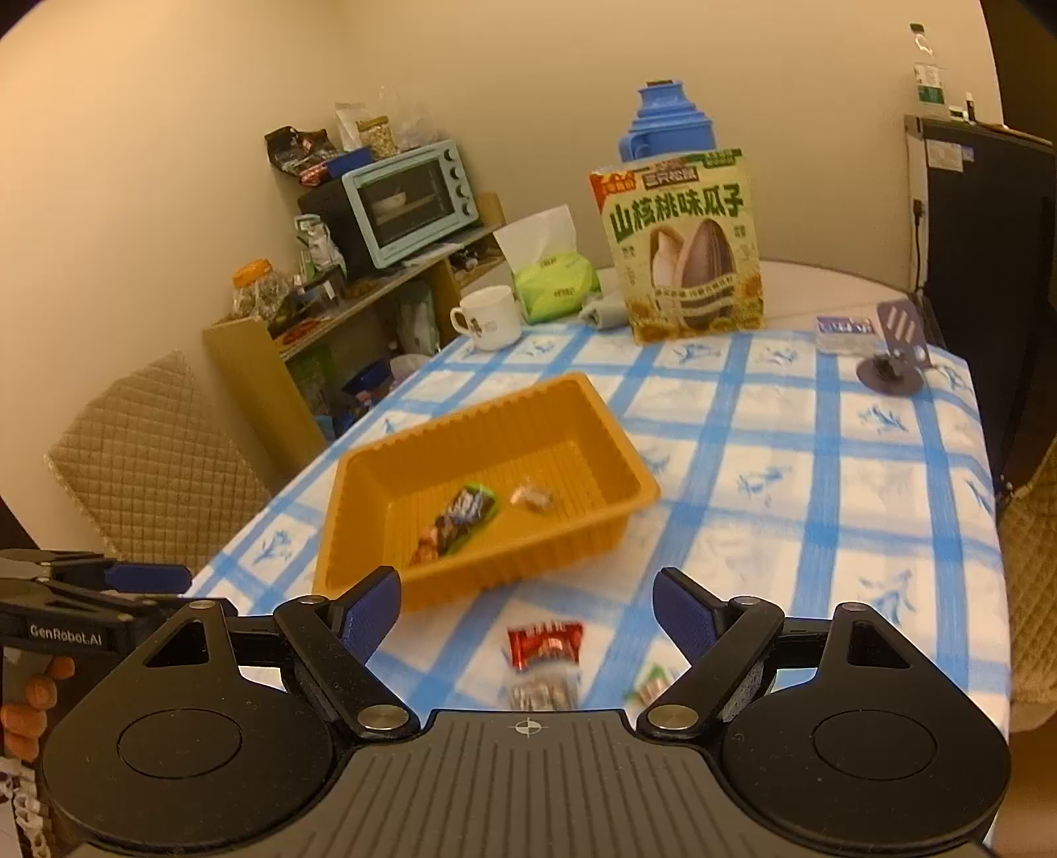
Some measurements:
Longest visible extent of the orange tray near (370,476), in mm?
275 millimetres
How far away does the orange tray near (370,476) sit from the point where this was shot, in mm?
509 millimetres
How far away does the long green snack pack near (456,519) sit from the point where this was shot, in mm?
442 millimetres
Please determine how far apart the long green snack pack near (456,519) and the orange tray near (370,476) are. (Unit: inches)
5.0 inches
